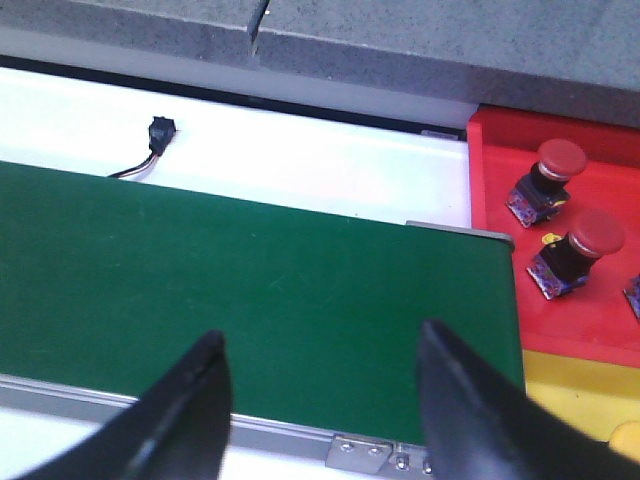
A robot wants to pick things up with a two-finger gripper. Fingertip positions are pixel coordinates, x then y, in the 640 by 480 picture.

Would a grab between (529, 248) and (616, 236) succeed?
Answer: Yes

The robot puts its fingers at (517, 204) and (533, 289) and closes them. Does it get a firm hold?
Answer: No

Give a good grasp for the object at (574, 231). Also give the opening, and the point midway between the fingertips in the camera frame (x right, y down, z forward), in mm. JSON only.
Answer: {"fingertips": [[547, 228], [617, 275]], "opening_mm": 58, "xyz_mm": [200, 17, 376]}

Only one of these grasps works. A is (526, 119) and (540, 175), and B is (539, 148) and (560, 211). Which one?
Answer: B

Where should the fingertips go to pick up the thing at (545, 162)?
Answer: [[515, 162], [582, 196]]

